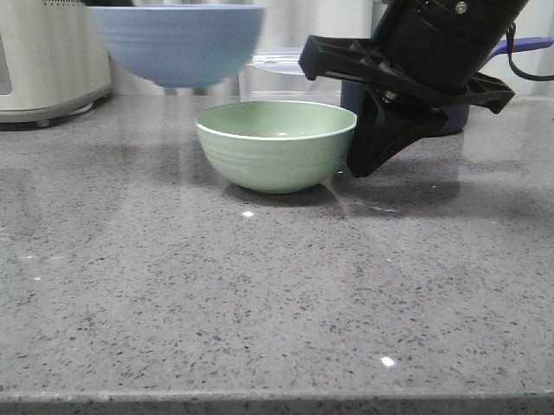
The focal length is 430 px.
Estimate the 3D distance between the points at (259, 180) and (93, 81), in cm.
42.7
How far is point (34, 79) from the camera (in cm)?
49.7
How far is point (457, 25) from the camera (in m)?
0.230
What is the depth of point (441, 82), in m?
0.250
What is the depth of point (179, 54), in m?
0.299
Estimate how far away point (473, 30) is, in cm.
23.0
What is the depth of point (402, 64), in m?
0.255
